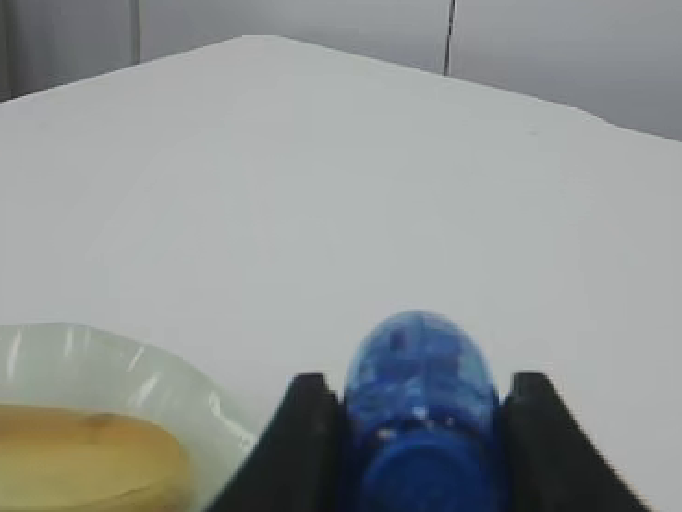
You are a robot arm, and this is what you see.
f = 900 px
foreground pick, the point at 243,102 vs the blue pencil sharpener at 414,511 ... blue pencil sharpener at 414,511
farther from camera (the point at 226,451 vs the point at 377,2) ... point at 377,2
direct distance the blue pencil sharpener at 414,511–the point at 243,102 (mm) ... 800
Distance (the point at 653,339, the point at 455,34) (mm) ... 555
